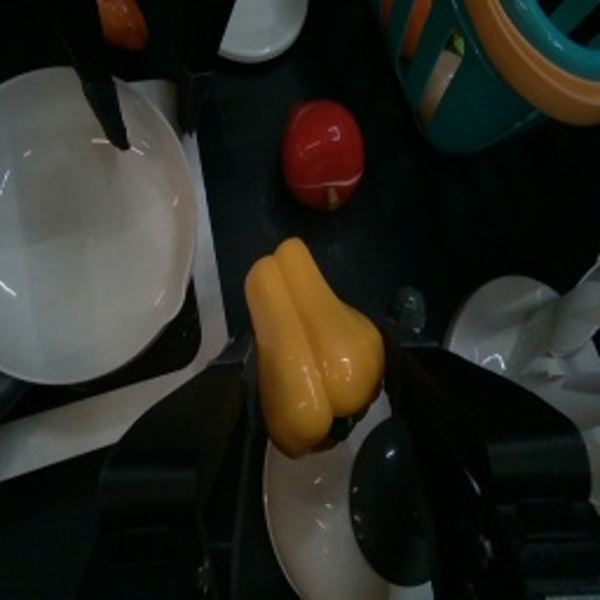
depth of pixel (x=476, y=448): 3.0 inches
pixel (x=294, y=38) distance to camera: 10.5 inches
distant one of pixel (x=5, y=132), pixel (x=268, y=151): Pixel (x=268, y=151)
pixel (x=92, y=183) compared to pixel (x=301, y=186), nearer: Pixel (x=92, y=183)
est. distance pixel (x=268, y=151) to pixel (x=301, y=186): 1.6 inches
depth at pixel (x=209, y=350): 7.7 inches
